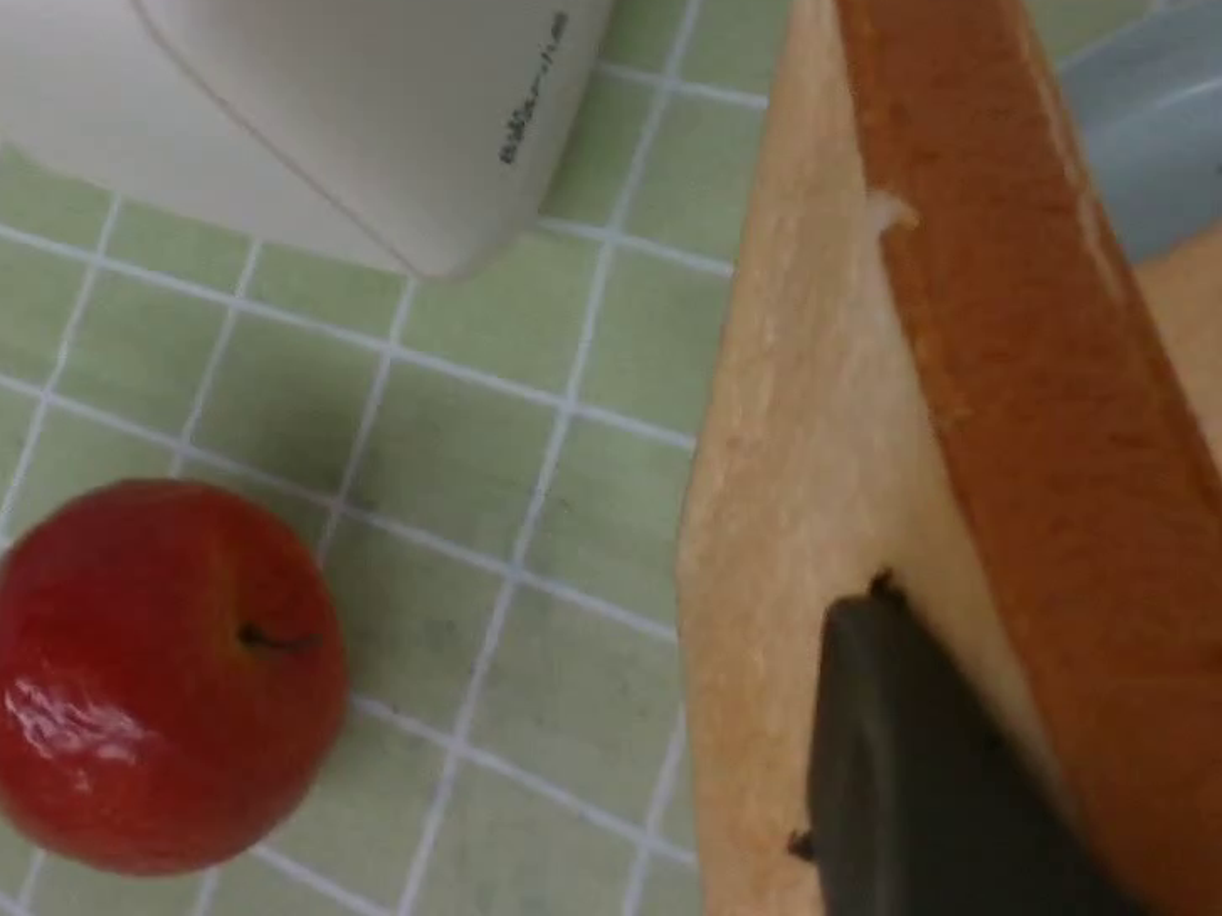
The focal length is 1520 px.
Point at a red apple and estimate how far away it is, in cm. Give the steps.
Pixel: (150, 674)
Opposite edges: (62, 854), (240, 498)
Apparent size = sqrt((240 - 62)**2 + (854 - 498)**2) = 398 px
True size ~ 8.1 cm
Distance from the camera = focal length * true size / apparent size = 1520 * 8.1 / 398 = 30.9 cm
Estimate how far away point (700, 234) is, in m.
0.350
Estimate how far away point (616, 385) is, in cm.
34.9
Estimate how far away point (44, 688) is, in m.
0.305
